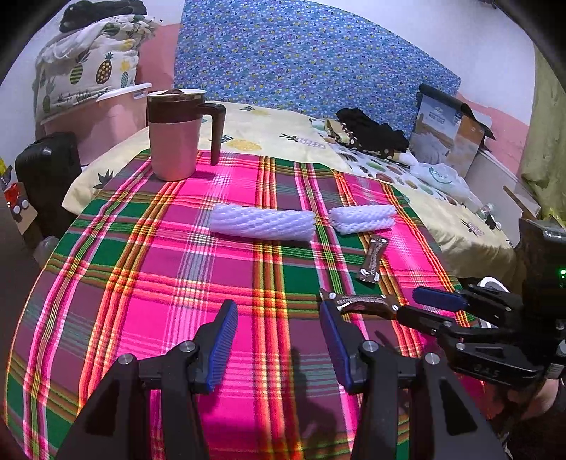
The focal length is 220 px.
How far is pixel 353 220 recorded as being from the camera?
10.61 inches

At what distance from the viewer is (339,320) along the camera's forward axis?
0.097 meters

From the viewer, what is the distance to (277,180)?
0.346m

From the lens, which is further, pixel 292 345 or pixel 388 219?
pixel 388 219

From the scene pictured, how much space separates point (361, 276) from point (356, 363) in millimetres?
167

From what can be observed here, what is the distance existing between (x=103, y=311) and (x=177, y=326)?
0.237 ft

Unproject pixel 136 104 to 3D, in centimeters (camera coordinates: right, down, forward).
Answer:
(-62.6, -62.4, 63.3)

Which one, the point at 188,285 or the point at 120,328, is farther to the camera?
the point at 188,285

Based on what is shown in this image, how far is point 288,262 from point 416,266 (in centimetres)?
18.9

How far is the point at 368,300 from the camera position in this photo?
18.9 cm

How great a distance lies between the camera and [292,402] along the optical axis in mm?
127

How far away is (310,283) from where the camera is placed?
21.0 cm

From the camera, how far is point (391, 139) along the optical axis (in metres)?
0.918

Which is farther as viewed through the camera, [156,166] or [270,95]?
[270,95]

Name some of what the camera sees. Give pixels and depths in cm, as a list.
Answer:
- plastic bag (442, 178): 84.5 cm
- brown lid (175, 109): 21.4 cm
- cardboard box (449, 132): 82.6 cm

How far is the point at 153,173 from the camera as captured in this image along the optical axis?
294 millimetres

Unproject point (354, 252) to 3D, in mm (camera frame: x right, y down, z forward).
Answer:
(91, 6, 257)

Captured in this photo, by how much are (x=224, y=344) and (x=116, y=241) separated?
18.7cm
